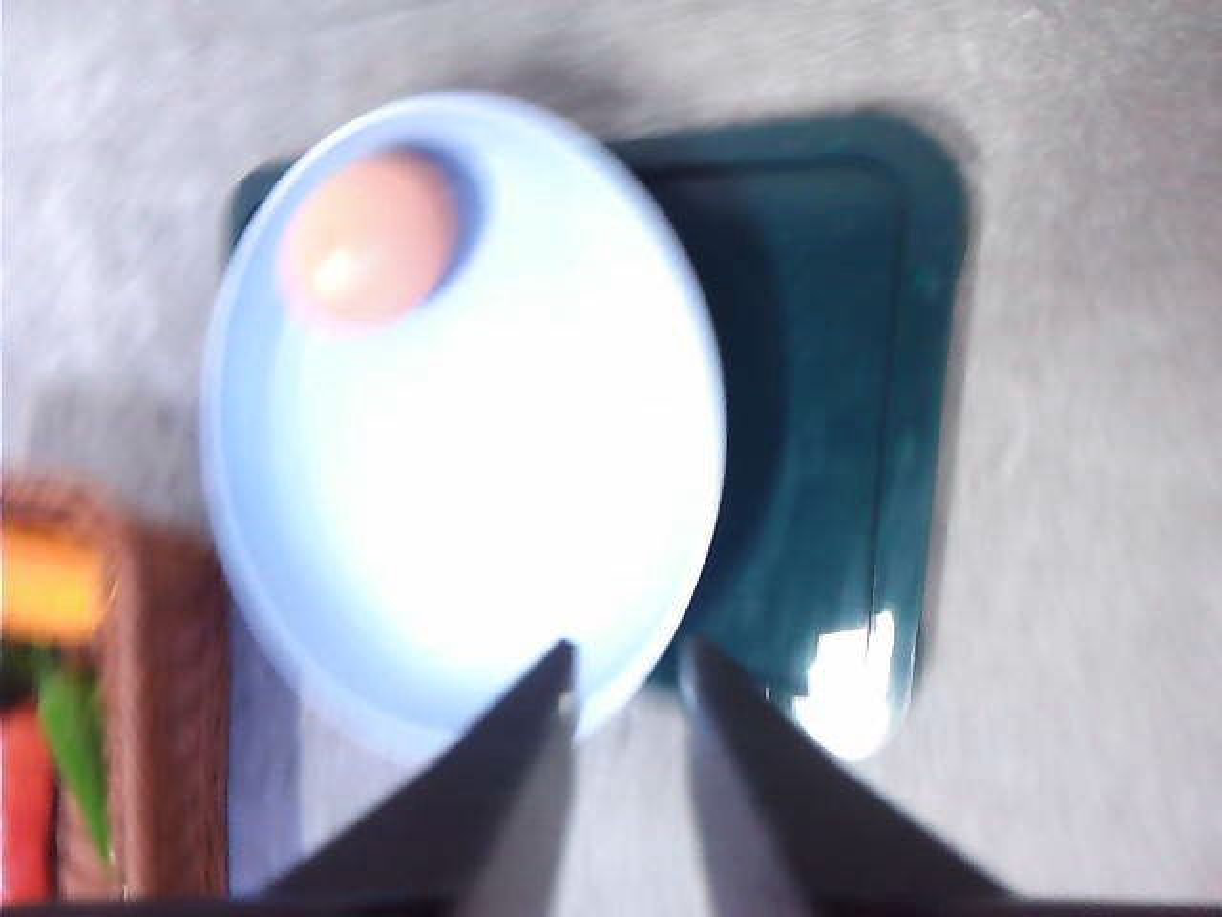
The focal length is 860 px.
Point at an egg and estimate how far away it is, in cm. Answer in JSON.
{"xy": [367, 247], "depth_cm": 24.9}
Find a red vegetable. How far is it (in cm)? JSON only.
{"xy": [27, 774], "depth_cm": 39.0}
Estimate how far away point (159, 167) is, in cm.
35.5
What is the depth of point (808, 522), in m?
0.226
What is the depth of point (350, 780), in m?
0.330
